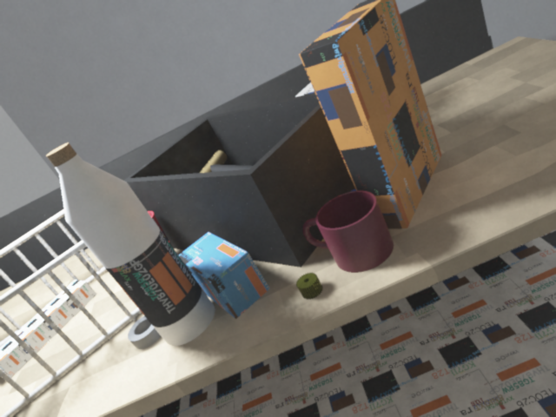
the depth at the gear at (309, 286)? 56.8 centimetres
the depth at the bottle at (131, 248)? 54.5 centimetres
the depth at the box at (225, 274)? 59.0 centimetres
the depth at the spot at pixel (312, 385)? 139.8 centimetres
